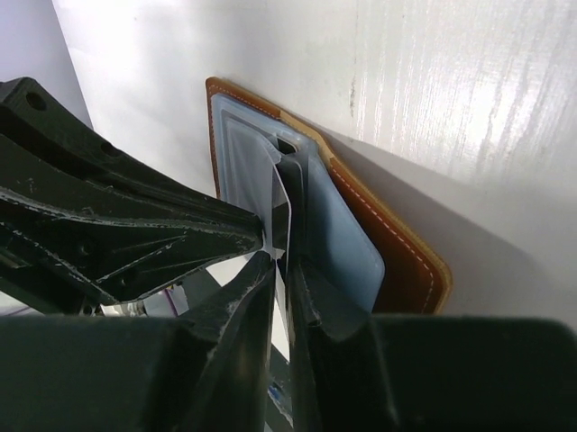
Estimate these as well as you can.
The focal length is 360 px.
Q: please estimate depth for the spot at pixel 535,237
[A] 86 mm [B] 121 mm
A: [A]
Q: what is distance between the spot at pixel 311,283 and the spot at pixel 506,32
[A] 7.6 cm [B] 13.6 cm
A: [A]
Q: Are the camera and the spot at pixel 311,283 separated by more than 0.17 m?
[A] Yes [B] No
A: [B]
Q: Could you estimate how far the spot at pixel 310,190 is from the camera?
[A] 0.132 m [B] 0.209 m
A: [A]
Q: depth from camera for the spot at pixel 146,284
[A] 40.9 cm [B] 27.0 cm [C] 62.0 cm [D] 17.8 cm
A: [D]
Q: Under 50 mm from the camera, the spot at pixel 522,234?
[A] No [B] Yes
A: [A]
